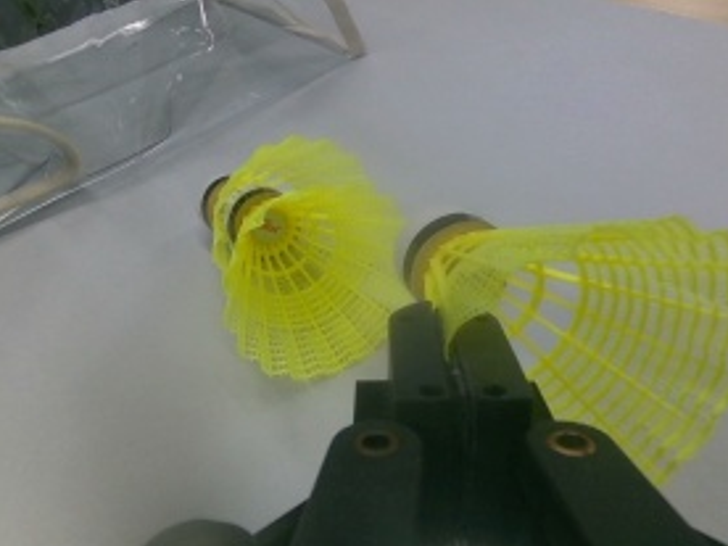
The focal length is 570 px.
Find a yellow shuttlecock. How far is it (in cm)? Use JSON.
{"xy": [304, 222], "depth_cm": 21.1}
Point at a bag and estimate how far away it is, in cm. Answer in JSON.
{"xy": [35, 88], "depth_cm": 38.7}
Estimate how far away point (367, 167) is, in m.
0.27
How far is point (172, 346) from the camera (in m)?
0.21
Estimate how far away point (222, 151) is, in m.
0.30
